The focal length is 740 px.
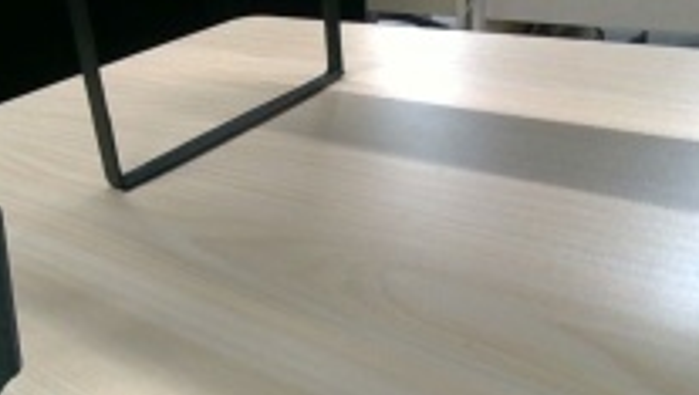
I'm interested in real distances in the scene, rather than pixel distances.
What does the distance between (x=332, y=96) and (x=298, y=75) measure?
2.62 inches

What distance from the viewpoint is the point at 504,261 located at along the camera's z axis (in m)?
0.349

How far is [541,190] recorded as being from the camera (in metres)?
0.411

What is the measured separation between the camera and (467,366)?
285 millimetres

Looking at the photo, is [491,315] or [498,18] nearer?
[491,315]

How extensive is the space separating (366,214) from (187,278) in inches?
4.09

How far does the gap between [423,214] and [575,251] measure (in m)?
0.081

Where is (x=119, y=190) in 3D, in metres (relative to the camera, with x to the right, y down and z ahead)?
(-0.144, -0.004, 0.450)

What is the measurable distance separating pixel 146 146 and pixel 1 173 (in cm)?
9.9

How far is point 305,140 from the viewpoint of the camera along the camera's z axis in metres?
0.497

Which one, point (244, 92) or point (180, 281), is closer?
point (180, 281)

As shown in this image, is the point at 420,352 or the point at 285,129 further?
the point at 285,129

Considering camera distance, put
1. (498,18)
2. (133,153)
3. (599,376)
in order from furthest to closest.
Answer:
(498,18) > (133,153) > (599,376)

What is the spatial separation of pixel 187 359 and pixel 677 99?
0.388 m

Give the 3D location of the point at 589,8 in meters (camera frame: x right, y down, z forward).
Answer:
(0.552, -0.439, 1.728)

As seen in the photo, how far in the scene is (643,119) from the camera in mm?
489

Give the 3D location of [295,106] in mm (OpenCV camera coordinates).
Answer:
(-42, -70, 560)

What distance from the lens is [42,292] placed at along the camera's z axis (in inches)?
13.70

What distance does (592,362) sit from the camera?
0.283m

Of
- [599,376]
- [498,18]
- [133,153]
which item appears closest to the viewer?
[599,376]

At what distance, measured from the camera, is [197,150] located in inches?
19.06

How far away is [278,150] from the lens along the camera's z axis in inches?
19.07

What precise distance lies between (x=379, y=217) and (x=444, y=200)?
3.9 cm
